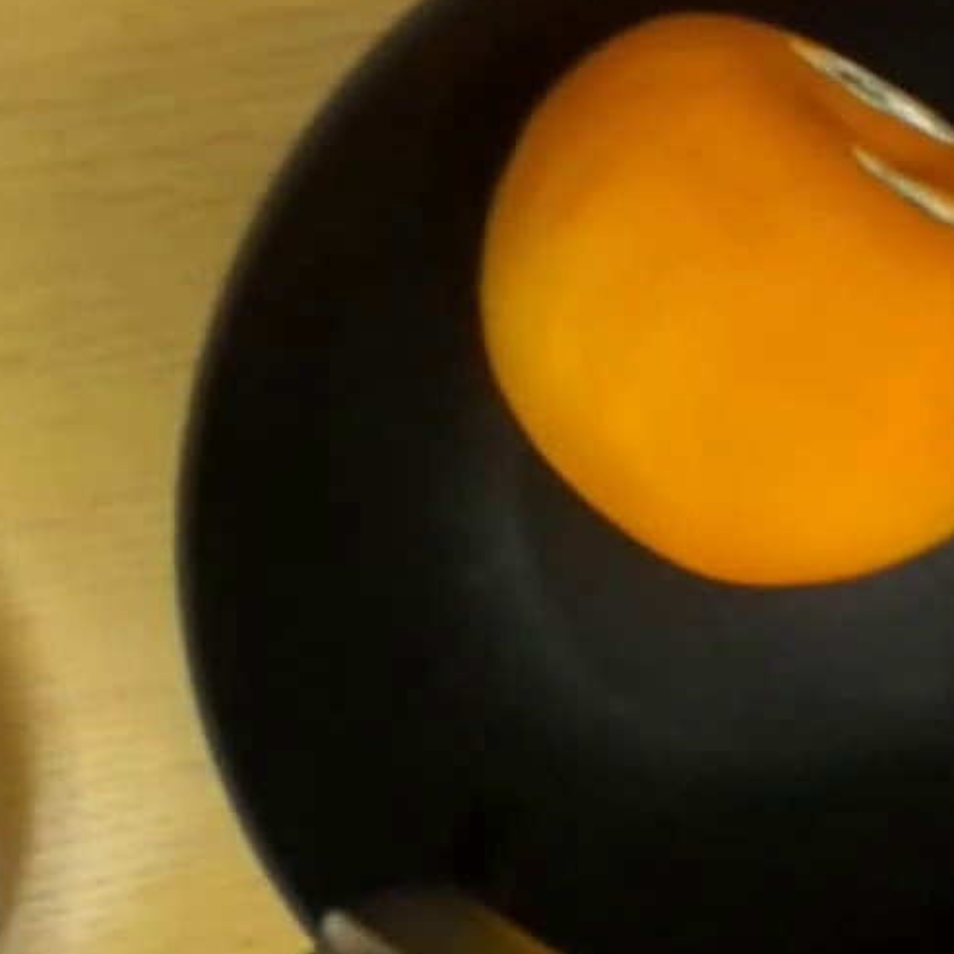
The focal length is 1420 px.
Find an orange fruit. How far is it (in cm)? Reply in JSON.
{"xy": [776, 315], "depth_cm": 17.4}
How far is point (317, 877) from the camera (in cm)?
19.7
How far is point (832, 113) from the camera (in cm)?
17.7
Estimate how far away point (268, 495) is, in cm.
18.9
